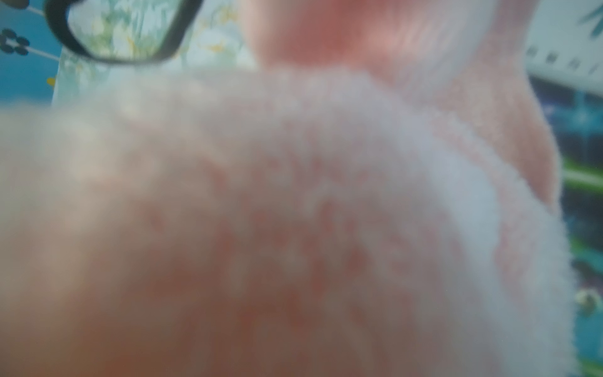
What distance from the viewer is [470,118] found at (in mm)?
81

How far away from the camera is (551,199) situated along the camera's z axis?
2.99 inches

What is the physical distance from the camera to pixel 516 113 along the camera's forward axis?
0.262 feet

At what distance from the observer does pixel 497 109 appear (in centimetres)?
8.1

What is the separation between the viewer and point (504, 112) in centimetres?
8.0

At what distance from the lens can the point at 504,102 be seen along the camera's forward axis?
8.0 cm

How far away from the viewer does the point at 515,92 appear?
0.080m

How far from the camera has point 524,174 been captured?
7.8 centimetres
